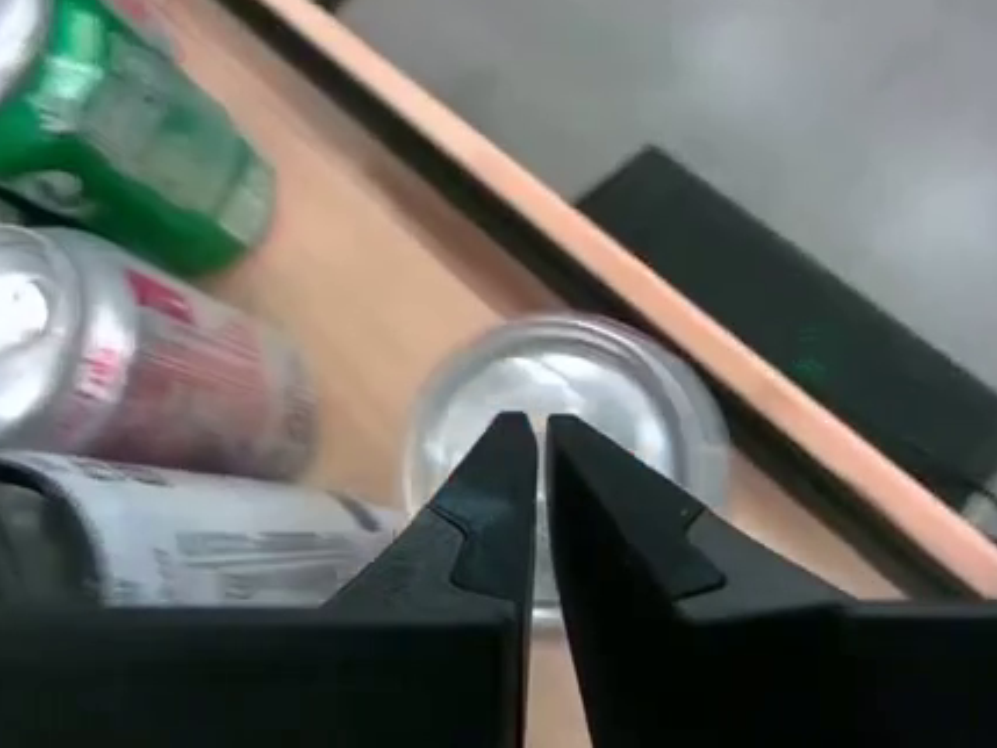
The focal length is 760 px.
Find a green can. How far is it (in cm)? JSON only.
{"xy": [54, 101], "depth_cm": 19.8}
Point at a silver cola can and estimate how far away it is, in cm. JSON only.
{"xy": [54, 351], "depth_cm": 16.9}
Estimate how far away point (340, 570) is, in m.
0.185
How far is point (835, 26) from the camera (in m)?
1.338
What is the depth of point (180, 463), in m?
0.206
